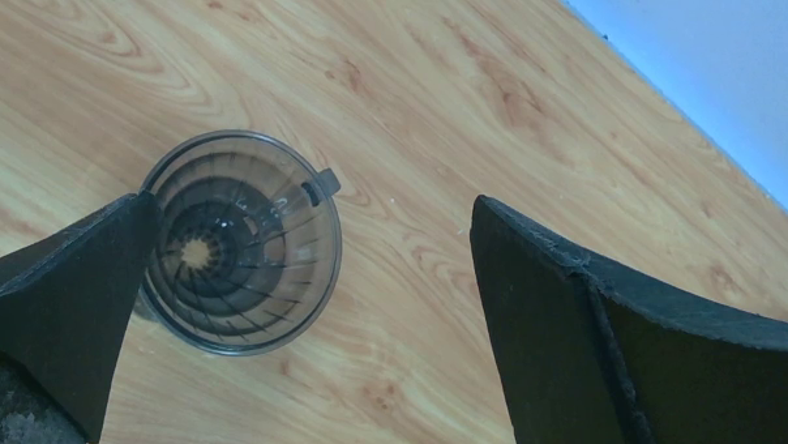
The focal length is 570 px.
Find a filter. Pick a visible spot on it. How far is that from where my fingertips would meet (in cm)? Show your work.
Where the fingertips would meet: at (307, 207), depth ~ 14.9 cm
Filter: at (247, 252), depth ~ 32.1 cm
Ahead = object depth - fingertip depth = 32.1 - 14.9 = 17.2 cm
Right of the fingertips ~ -3.6 cm
Down from the fingertips ~ 4.6 cm
Total distance = sqrt(ahead**2 + right**2 + down**2) = sqrt(17.2**2 + (-3.6)**2 + 4.6**2) = 18.2 cm
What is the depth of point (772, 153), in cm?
64.4
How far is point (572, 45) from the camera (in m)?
0.57
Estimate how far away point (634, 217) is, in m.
0.54
